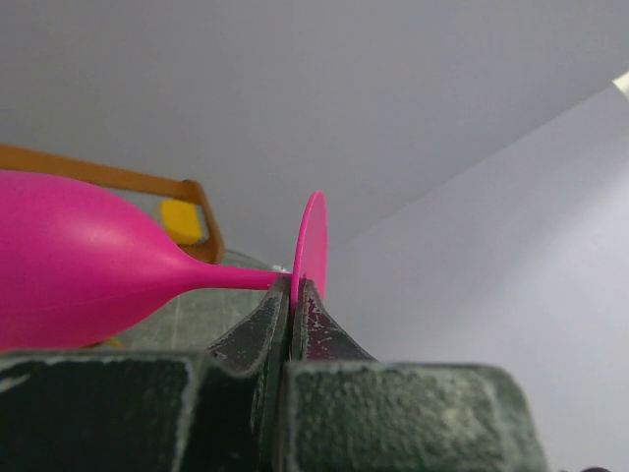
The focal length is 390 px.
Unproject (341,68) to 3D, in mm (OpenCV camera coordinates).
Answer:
(42, -257, 579)

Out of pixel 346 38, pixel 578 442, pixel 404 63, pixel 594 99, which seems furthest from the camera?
pixel 594 99

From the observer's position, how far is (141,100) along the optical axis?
0.532 metres

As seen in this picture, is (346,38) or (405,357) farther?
(405,357)

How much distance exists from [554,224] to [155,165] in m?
0.776

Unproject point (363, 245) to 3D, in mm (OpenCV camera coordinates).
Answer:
(131, 18, 1022)

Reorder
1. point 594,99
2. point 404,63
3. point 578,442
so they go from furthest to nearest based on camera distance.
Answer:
point 594,99 → point 578,442 → point 404,63

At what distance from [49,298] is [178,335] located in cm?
60.4

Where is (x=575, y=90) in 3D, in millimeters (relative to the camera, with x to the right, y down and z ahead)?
(527, -297, 765)

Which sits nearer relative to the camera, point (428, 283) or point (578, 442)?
point (578, 442)

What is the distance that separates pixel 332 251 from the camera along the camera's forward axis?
1.072 m

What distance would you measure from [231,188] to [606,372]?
2.522 ft

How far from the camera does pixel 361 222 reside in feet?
3.266

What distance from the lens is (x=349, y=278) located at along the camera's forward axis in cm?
102.1

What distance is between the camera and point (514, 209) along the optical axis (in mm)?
829

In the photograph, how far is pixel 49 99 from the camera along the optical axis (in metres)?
0.486

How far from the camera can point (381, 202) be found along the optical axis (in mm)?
937

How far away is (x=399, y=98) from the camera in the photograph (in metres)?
0.662

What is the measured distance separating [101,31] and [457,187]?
2.506ft

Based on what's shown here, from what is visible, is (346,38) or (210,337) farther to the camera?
(210,337)

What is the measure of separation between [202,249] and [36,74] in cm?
30.0

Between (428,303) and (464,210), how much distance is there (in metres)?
0.231

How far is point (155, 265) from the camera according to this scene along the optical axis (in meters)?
0.157
